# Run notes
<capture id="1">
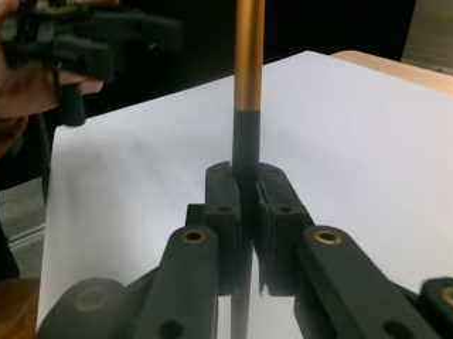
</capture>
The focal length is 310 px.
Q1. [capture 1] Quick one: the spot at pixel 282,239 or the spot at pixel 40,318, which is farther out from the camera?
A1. The spot at pixel 40,318, by depth.

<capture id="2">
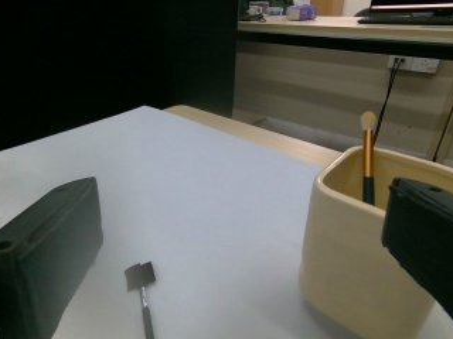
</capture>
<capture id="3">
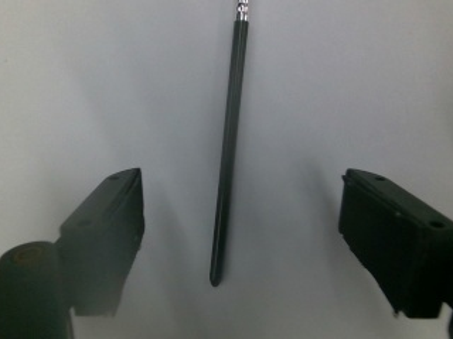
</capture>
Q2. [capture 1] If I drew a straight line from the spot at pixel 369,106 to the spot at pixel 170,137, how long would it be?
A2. roughly 264 mm

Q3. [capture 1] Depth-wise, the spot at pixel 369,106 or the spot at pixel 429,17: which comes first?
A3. The spot at pixel 369,106 is closest.

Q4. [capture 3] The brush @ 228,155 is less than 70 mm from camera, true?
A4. Nope

